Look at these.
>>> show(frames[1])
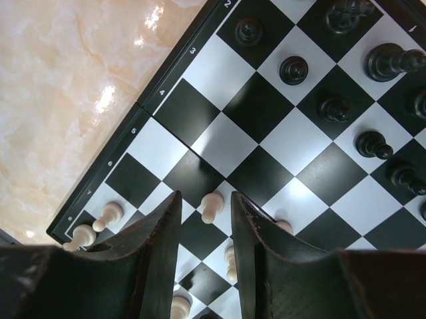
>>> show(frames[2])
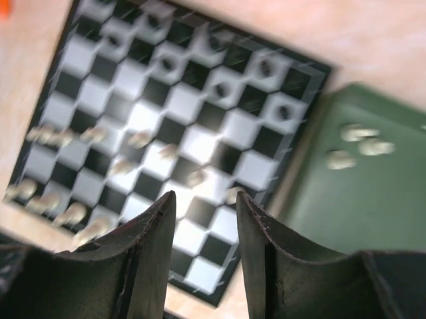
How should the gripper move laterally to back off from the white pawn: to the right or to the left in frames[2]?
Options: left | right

left

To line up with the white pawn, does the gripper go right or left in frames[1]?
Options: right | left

left

